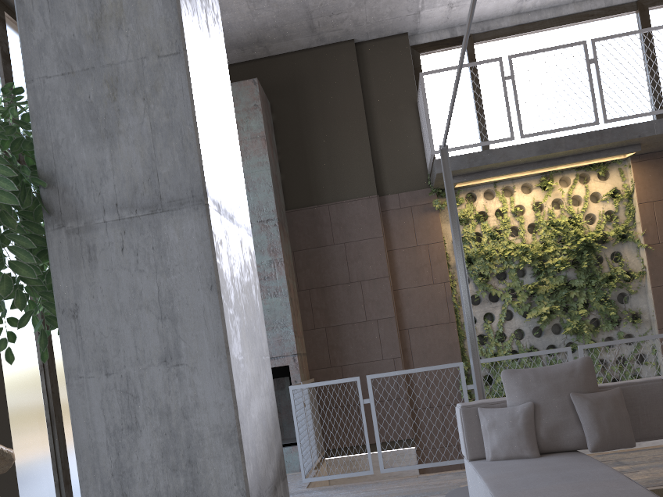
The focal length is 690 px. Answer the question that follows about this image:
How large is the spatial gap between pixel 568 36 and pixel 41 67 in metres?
8.46

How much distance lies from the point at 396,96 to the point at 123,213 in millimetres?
7676

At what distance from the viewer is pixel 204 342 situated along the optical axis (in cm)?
156

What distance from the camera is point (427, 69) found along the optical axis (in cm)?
914

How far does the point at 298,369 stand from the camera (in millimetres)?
7652

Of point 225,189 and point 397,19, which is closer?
point 225,189

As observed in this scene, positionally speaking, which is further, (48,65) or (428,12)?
(428,12)

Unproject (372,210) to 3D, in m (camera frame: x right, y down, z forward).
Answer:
(0.50, -0.46, 8.65)

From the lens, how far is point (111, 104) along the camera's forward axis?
1.66 meters

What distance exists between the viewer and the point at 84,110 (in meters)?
1.67

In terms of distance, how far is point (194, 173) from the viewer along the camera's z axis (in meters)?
1.62

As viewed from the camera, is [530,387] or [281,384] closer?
[530,387]

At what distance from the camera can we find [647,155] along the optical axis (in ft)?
28.0

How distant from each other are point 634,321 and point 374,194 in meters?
3.57

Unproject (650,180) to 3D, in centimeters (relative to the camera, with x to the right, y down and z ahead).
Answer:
(377, -79, 847)

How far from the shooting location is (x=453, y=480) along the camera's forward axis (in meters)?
5.86

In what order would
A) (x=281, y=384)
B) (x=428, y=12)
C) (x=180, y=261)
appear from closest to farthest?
(x=180, y=261) < (x=281, y=384) < (x=428, y=12)

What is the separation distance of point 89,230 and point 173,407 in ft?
1.53

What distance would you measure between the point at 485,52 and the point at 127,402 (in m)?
8.39

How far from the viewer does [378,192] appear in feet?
28.9

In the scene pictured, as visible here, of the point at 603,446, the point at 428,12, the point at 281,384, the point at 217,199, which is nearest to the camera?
the point at 217,199

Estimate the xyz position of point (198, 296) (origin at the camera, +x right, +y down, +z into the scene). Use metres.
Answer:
(-0.31, 0.11, 1.58)

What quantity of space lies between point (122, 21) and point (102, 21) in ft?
0.17
